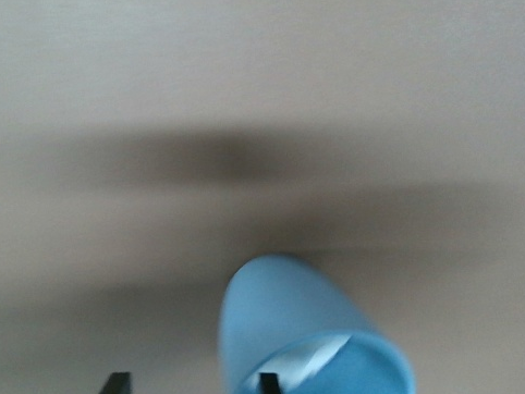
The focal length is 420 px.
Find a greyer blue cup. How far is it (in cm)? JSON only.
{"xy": [290, 325], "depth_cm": 17.3}
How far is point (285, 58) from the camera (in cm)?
22.0
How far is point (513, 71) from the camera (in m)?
0.235
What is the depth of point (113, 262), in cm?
25.2
